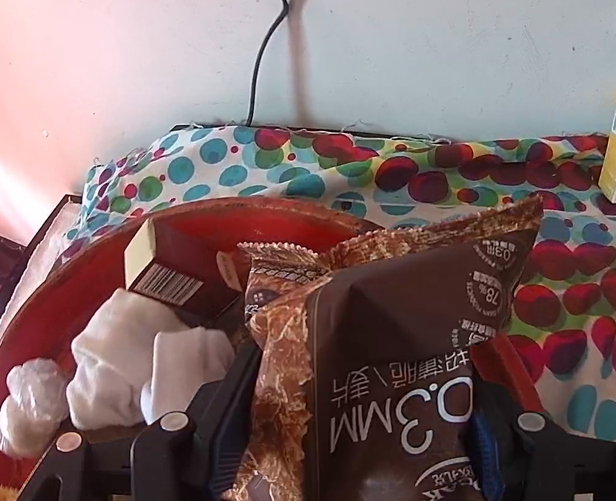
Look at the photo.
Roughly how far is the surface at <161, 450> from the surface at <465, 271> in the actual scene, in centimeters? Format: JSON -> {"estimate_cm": 8.0}
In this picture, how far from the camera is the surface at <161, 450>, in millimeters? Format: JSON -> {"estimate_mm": 66}
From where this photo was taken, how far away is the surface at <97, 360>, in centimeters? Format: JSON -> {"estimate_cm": 15.8}
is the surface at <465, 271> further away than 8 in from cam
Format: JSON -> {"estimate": false}
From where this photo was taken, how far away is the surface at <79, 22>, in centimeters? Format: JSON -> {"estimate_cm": 30.8}
